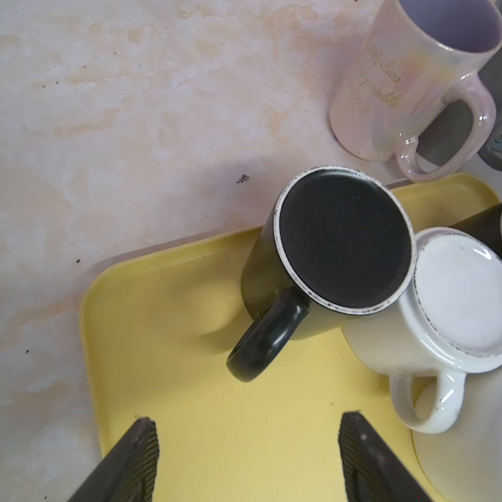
Align with the cream mug located at (401,95): left or right?
Right for the cream mug located at (401,95).
Determine the left-right offset of the black mug located at (332,259) from the fingertips. Round it.
I'd say 0.04 m right.
Along the approach axis only, how far from the fingertips to the cream mug located at (401,95)? Round it.
About 0.21 m, forward only.
How far is the black mug located at (332,259) in front of your fingers, counting only the gripper's forward direction? Round it.
0.08 m in the pointing direction.
